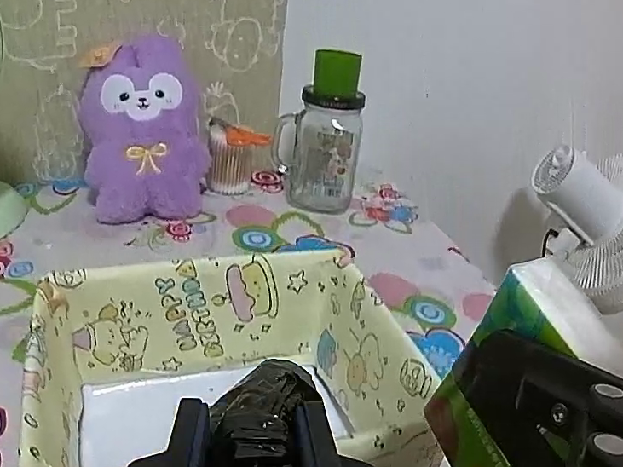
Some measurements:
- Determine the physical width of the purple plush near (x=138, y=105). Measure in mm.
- 127 mm
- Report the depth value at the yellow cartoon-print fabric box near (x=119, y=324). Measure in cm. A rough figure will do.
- 32 cm
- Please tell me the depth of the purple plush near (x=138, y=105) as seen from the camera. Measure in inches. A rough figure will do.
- 21 in
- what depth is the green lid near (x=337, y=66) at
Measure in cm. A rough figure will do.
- 53 cm
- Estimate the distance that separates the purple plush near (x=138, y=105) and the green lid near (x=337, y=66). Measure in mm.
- 219 mm
